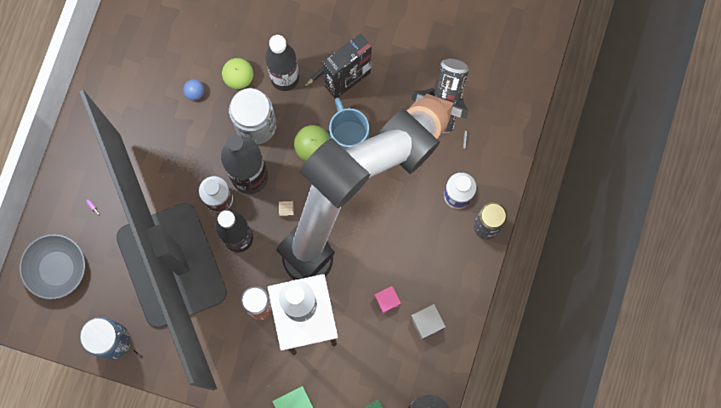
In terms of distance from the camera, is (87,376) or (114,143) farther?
(87,376)

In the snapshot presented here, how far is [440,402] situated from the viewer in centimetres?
221.3

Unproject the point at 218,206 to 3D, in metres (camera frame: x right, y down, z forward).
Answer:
(-0.282, 0.006, 2.419)

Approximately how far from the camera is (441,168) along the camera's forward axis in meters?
2.499

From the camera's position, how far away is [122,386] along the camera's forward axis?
3.345 m

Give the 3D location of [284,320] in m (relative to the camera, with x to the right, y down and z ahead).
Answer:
(-0.134, 0.206, 2.152)

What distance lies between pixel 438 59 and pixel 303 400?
752 millimetres

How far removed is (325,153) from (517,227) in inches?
62.60

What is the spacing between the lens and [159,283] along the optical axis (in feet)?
6.845

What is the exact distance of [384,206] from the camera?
248.5cm

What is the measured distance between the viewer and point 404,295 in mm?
2452

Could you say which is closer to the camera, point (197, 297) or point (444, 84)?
point (444, 84)

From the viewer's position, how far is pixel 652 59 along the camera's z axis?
2432 millimetres

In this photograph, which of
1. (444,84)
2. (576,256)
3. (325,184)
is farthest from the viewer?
(576,256)

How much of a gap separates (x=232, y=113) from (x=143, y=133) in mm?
245

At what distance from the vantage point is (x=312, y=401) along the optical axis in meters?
2.414

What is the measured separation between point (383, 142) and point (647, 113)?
0.569m
